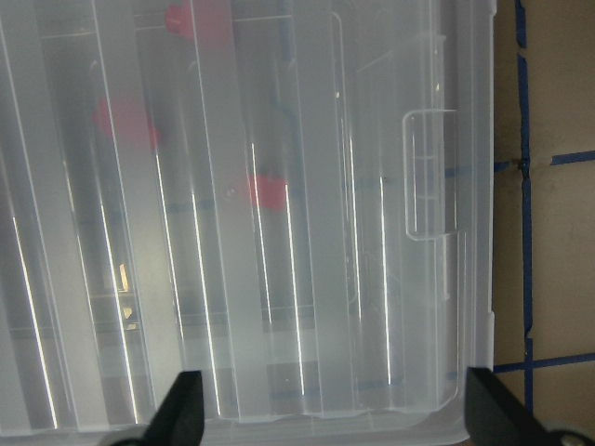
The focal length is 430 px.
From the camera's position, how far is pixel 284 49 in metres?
0.34

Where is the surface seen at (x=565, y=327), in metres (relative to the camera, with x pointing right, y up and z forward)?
(0.306, -0.126, 0.500)

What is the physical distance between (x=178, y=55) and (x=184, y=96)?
3.1cm

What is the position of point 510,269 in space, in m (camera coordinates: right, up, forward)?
(0.234, -0.056, 0.485)

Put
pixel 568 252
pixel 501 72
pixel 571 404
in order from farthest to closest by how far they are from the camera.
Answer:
pixel 571 404, pixel 568 252, pixel 501 72

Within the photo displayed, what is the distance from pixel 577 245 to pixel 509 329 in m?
0.12

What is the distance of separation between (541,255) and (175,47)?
43.3 cm

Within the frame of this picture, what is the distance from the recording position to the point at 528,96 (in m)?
0.45

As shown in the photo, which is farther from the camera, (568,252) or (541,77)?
(568,252)

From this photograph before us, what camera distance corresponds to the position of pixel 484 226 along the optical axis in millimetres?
286

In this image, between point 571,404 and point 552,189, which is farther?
point 571,404

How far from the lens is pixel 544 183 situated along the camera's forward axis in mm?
468

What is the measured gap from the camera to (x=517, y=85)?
448 millimetres

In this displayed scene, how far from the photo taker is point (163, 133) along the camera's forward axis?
1.134ft

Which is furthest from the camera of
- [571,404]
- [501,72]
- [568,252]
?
[571,404]

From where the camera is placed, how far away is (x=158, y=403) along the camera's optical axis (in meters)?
0.36

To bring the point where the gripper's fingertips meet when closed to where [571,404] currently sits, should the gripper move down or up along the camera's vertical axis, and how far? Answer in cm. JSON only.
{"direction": "down", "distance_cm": 16.5}

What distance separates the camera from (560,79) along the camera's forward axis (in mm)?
448

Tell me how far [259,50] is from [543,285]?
15.82 inches

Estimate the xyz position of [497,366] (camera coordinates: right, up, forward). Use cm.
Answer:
(23.0, -17.4, 50.8)

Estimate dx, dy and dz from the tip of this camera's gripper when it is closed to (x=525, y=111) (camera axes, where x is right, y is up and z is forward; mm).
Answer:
(224, 176, 293)

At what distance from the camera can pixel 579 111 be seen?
45.4cm

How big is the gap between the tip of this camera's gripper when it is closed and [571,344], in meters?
0.47

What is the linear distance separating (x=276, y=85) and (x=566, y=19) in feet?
1.06

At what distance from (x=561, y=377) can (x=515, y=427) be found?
0.49 meters
